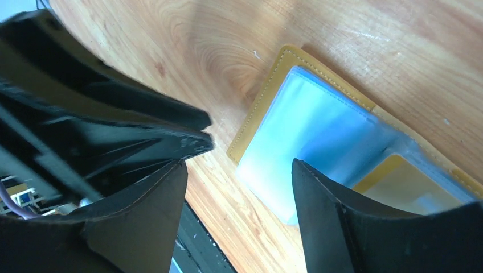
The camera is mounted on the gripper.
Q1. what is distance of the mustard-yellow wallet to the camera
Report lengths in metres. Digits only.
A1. 0.136

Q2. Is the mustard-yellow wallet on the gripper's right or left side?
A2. right

